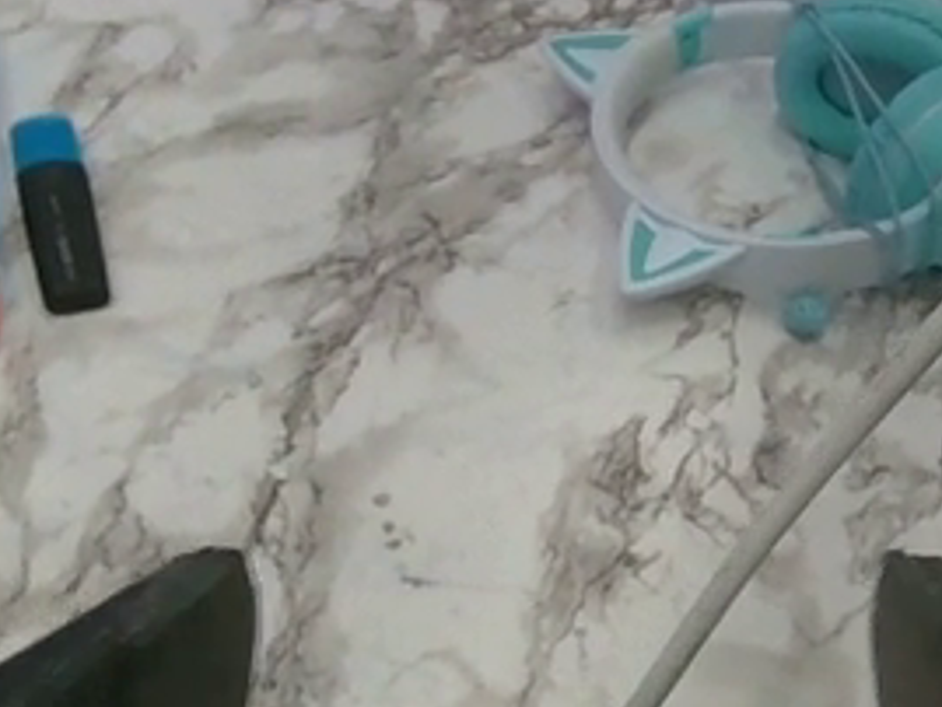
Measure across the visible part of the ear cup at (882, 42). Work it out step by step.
True span ≈ 8.4 cm
Opposite edges: (785, 114), (940, 0)
Apparent span = √((940 - 785)² + (114 - 0)²) = 192 px
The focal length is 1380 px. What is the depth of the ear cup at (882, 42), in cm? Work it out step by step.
Distance = focal length × true span / apparent span = 1380 × 8.4 / 192 = 60.4 cm
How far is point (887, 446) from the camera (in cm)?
51.5
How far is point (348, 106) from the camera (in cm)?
62.0
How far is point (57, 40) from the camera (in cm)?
62.9
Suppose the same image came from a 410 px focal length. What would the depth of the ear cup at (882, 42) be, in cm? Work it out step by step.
Distance = focal length × true span / apparent span = 410 × 8.4 / 192 = 17.9 cm
